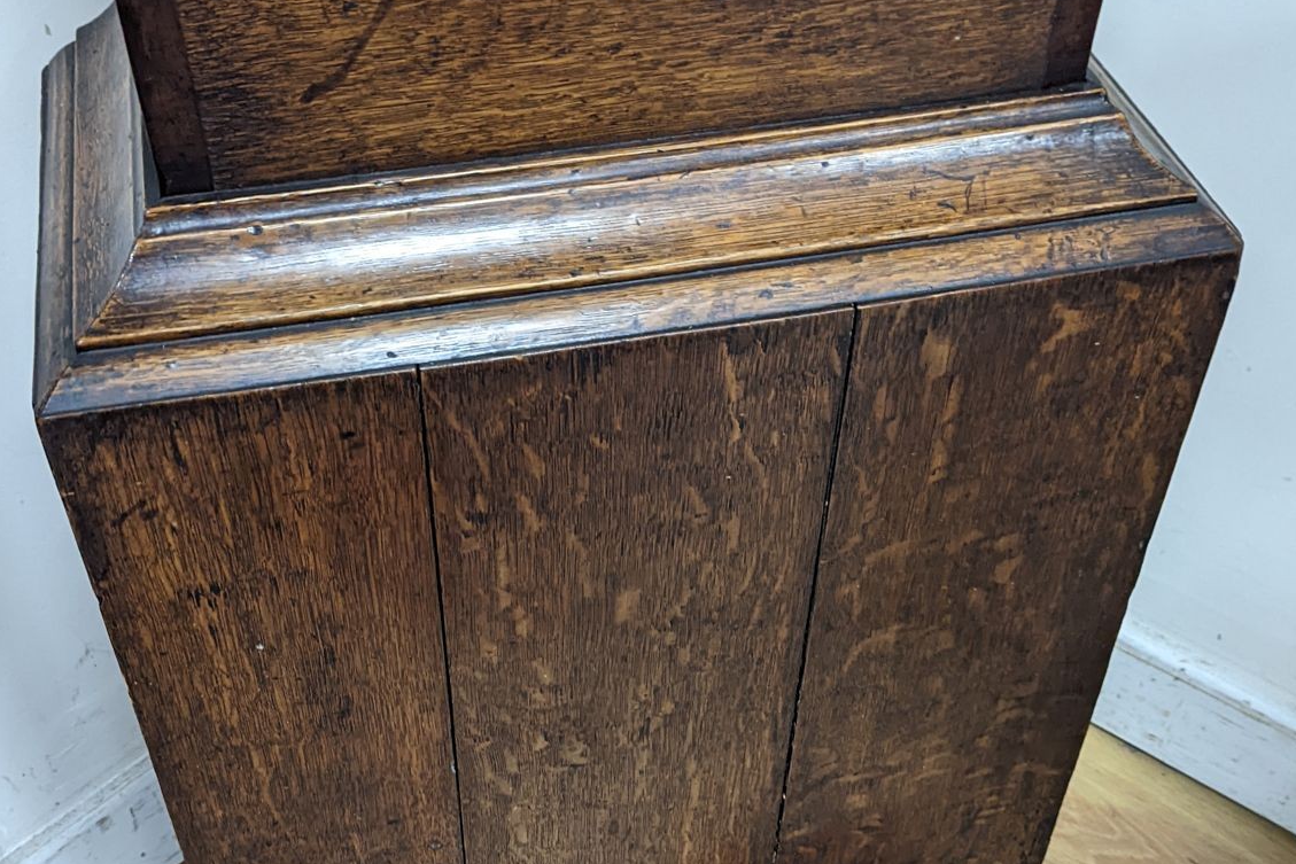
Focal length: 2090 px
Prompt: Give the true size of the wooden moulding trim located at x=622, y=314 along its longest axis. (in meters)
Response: 0.420 meters

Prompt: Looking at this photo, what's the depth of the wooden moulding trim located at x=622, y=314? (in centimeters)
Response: 74.0 centimeters

